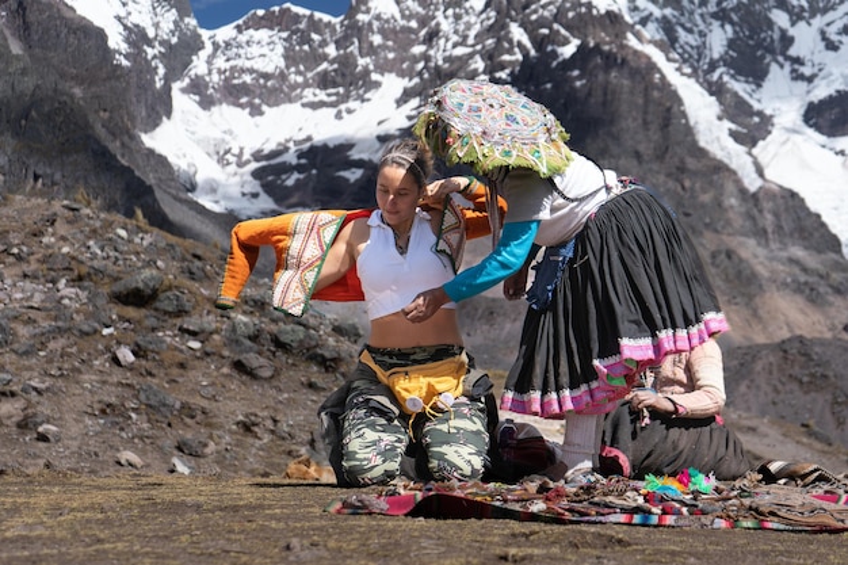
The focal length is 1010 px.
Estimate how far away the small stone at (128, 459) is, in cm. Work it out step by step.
Edges: (116, 456), (144, 462)
True size ≈ 21.6 cm
Size in the image = √((144 − 116)² + (462 − 456)²) = 29 px
Depth = focal length × true size / size in the image = 1010 × 21.6 / 29 = 752.3 cm
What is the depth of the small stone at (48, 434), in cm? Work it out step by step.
Edges: (35, 433), (60, 433)
True size ≈ 18.5 cm
Size in the image = 60 − 35 = 25 px
Depth = focal length × true size / size in the image = 1010 × 18.5 / 25 = 747.4 cm
